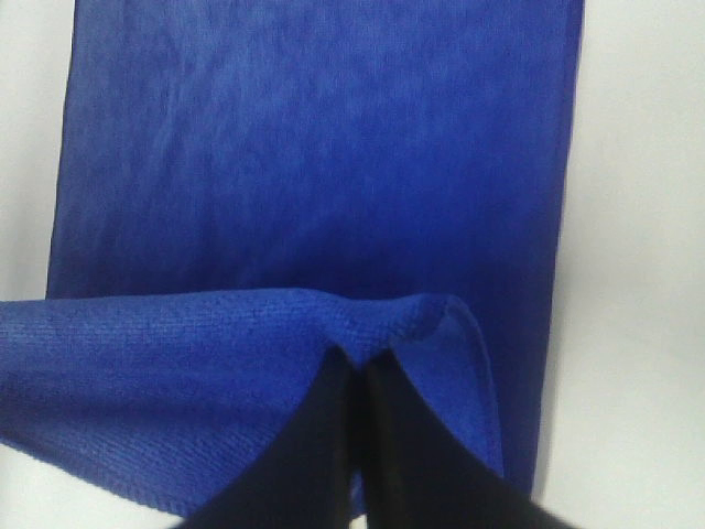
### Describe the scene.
A blue cloth, likely a towel, lies on a pale surface, with part of it folded or bunched near the bottom left. Dark, blurry gripper fingers reach in from the bottom edge and meet at the cloth.

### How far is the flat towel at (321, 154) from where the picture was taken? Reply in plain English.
26.2 centimeters from the camera.

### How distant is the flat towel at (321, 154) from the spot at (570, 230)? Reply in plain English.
Around 11.6 centimeters, point to point.

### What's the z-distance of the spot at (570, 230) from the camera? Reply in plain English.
It's roughly 22.0 centimeters from the lens.

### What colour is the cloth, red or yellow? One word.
Blue

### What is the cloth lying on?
A pale, whitish surface

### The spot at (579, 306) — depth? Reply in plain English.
Roughly 21.7 centimeters.

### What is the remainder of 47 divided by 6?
The remainder is 5

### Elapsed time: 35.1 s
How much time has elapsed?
The elapsed time is 35.1 s.

